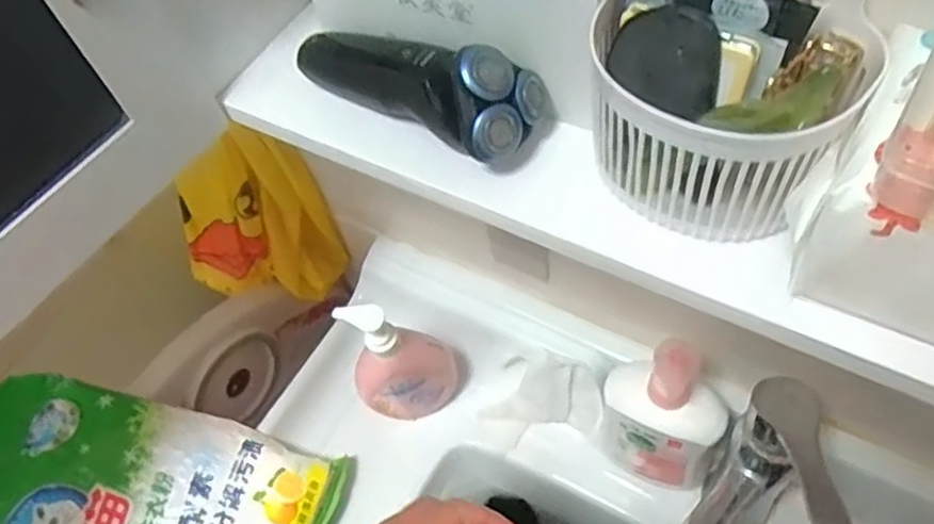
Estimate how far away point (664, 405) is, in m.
0.56
